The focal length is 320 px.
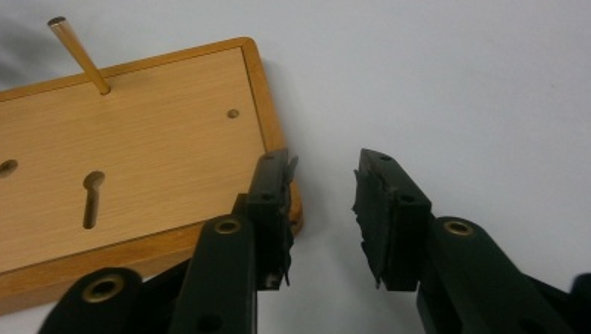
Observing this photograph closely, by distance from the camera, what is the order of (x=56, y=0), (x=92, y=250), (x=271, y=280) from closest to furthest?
(x=271, y=280) → (x=92, y=250) → (x=56, y=0)

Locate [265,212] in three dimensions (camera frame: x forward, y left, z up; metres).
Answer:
(0.074, 0.007, -0.010)

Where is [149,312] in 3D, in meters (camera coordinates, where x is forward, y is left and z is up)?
(0.060, 0.027, -0.027)

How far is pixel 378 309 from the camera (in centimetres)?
12.2

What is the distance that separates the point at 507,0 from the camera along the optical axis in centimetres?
22.2

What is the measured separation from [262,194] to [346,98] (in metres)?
0.120

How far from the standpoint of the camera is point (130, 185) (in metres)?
0.136

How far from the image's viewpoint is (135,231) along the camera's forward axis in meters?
0.125

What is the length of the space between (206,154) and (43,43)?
19.3 centimetres

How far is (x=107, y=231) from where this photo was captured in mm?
126

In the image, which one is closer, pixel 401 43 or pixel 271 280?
pixel 271 280

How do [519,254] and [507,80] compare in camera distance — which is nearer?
[519,254]

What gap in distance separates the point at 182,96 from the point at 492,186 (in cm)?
15.5

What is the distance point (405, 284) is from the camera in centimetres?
7.7

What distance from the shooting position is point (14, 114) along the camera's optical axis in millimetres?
166

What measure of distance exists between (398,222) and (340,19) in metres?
0.188

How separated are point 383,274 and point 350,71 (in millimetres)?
142

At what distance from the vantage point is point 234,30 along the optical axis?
224mm

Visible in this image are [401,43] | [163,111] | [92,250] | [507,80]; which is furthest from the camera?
[401,43]

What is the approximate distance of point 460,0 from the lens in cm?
22.5

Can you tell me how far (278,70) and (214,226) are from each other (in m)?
0.147

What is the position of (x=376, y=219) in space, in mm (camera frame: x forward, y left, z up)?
(85, -21, -14)

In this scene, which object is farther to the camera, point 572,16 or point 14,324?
point 572,16
